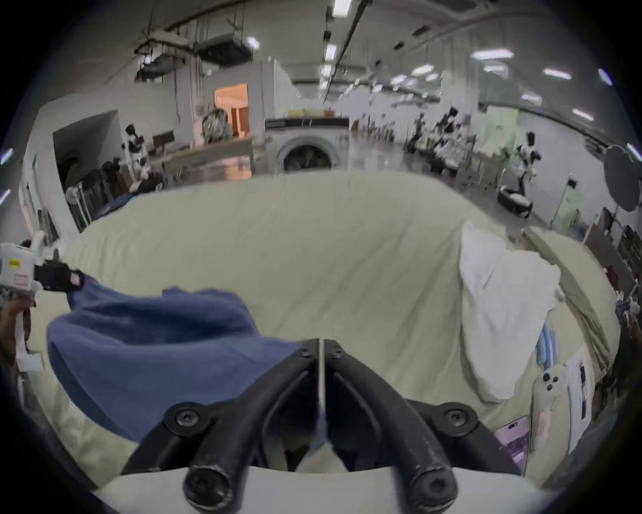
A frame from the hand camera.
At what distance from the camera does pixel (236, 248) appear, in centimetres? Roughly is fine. approx. 36 cm
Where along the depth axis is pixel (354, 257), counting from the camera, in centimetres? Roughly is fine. approx. 33 cm
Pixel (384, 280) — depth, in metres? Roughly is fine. approx. 0.29 m
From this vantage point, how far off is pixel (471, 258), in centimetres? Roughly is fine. approx. 31 cm
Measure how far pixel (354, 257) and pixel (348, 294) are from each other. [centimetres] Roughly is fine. approx. 8 cm
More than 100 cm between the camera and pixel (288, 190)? no
